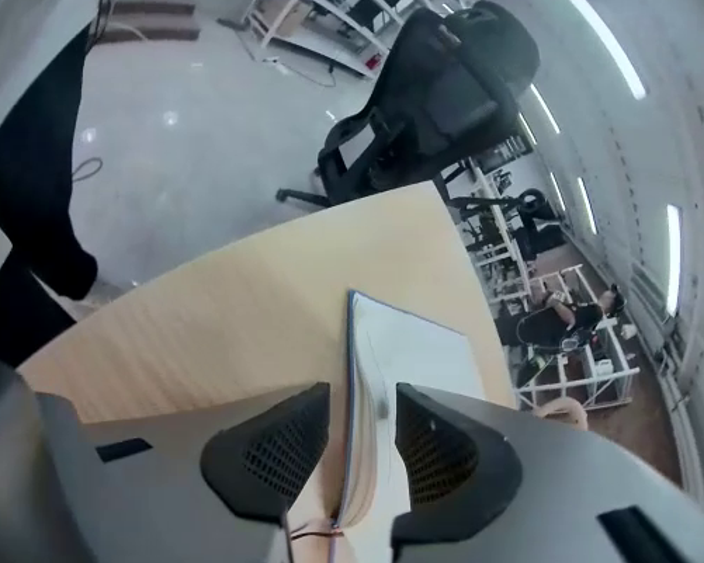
Tell me how far into the scene the point at (396, 339) sits, measured from the camera.
A. 15.4 cm
B. 8.5 cm
A. 15.4 cm
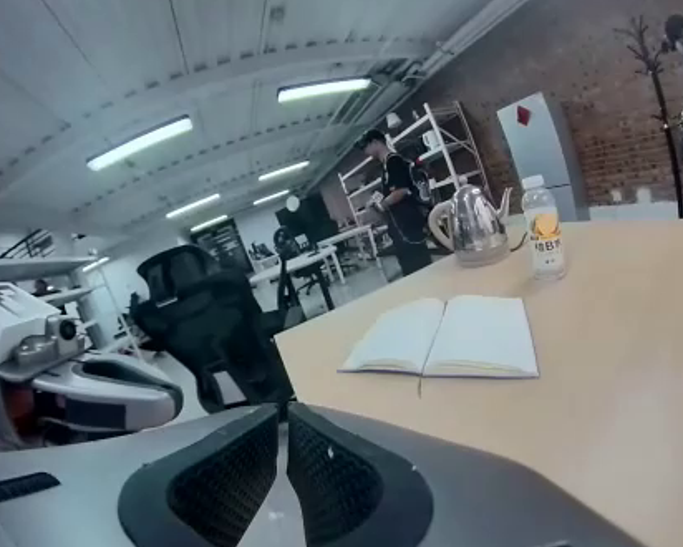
Tell me how far into the scene the point at (352, 334) sits, measured from the camera.
A. 53.4 cm
B. 28.8 cm
A. 53.4 cm
